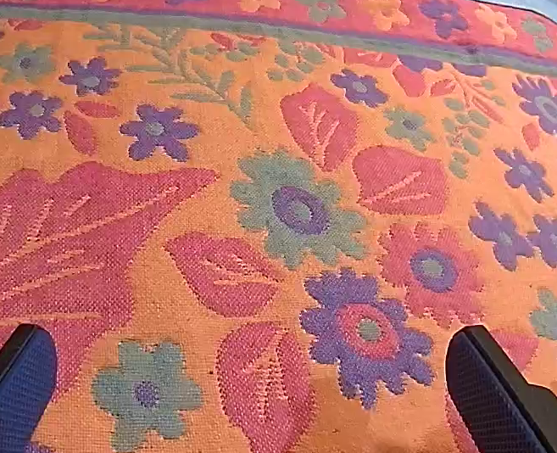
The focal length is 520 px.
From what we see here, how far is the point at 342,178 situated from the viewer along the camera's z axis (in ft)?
0.64

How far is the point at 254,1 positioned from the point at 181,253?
0.536 ft

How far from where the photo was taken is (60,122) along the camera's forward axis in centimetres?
18.0

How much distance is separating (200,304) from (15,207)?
67 millimetres

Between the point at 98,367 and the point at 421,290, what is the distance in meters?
0.10

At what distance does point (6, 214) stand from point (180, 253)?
0.06m

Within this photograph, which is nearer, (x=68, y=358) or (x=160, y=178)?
(x=68, y=358)

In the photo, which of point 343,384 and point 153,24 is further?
point 153,24

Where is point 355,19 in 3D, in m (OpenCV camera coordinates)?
(0.044, -0.113, 0.270)

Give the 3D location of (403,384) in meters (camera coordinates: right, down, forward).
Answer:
(0.036, 0.046, 0.145)

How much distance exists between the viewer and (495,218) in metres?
0.20

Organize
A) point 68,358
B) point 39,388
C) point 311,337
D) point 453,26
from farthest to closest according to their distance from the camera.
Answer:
point 453,26, point 311,337, point 68,358, point 39,388

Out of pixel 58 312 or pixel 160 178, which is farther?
pixel 160 178

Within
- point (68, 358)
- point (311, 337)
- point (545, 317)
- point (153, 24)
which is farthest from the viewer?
point (153, 24)

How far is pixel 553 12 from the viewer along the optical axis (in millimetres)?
314

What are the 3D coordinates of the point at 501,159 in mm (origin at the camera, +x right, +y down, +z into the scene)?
(103, -30, 225)

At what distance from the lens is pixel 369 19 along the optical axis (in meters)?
0.27

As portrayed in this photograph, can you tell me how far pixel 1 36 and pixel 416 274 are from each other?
203mm

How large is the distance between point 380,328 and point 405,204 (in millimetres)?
57

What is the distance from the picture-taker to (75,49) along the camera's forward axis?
0.689ft

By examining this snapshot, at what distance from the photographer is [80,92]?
0.634 ft

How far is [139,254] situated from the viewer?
152 mm

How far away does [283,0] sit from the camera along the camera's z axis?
26.4 cm
